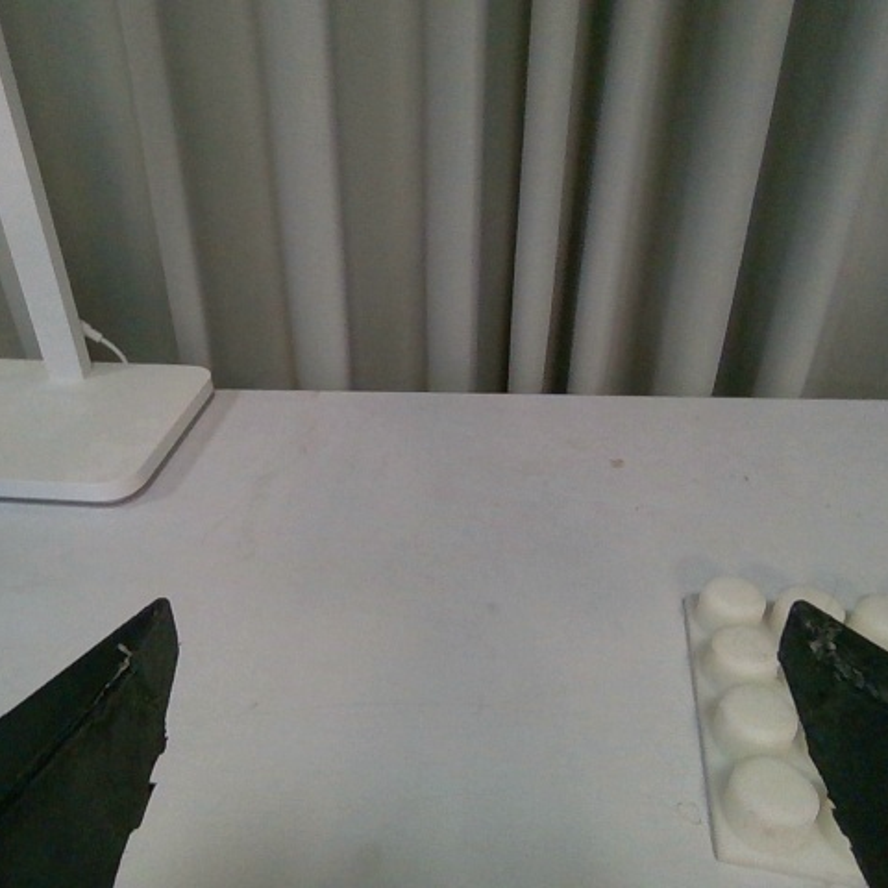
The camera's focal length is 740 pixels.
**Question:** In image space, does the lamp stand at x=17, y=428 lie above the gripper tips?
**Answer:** Yes

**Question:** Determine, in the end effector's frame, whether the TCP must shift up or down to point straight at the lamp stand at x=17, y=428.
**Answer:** Down

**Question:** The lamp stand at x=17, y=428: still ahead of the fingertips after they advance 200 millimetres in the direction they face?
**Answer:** Yes

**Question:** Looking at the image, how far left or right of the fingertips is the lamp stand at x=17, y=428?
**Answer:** Left by 254 millimetres

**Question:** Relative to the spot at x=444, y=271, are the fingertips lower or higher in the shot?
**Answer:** Lower

